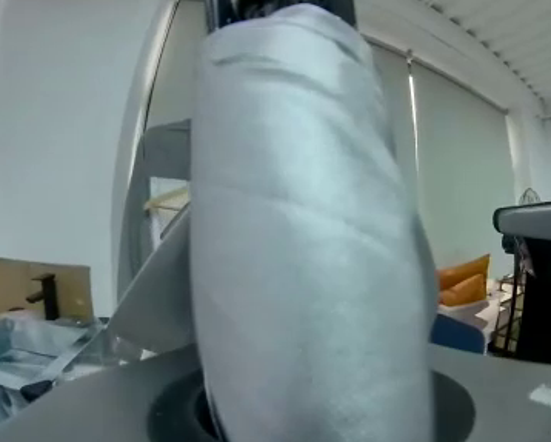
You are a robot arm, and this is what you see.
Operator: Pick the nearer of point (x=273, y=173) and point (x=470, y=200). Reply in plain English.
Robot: Between point (x=470, y=200) and point (x=273, y=173), the nearer to the camera turns out to be point (x=273, y=173).
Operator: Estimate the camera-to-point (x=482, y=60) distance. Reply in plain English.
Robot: The estimated depth of point (x=482, y=60) from the camera is 147.6 cm.
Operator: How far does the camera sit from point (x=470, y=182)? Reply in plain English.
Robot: The range from the camera to point (x=470, y=182) is 168.1 cm.
